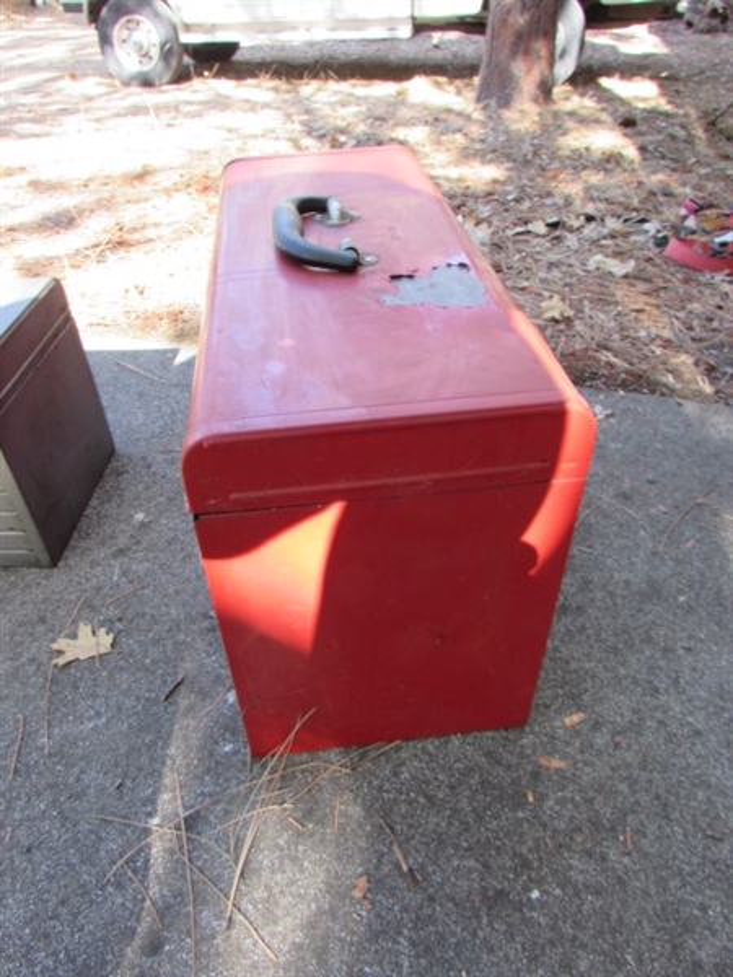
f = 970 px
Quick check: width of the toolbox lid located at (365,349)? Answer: 217 mm.
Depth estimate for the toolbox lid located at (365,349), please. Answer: 623 mm.
